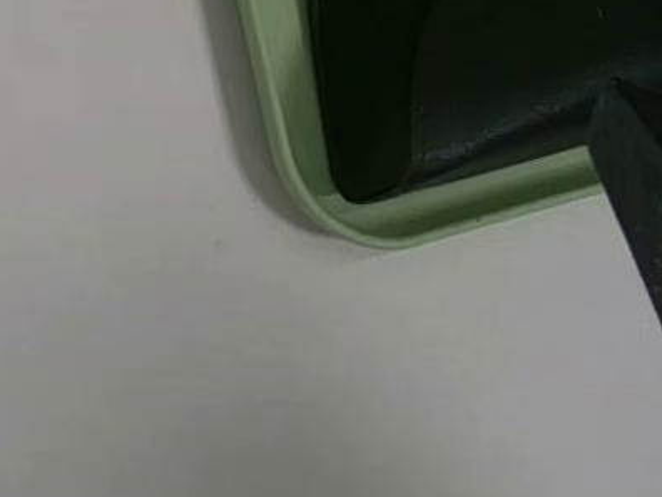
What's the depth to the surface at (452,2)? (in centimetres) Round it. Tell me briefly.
The depth of the surface at (452,2) is 29 centimetres.
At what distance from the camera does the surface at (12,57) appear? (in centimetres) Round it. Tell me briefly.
The camera is separated from the surface at (12,57) by 27 centimetres.
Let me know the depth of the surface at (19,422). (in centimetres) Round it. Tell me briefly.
Relative to the camera, the surface at (19,422) sits at a depth of 28 centimetres.
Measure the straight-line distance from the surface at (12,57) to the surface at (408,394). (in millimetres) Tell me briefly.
The straight-line distance between the surface at (12,57) and the surface at (408,394) is 148 millimetres.
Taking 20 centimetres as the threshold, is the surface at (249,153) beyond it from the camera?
Yep
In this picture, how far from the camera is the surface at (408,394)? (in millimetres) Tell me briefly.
The surface at (408,394) sits 326 millimetres from the camera.
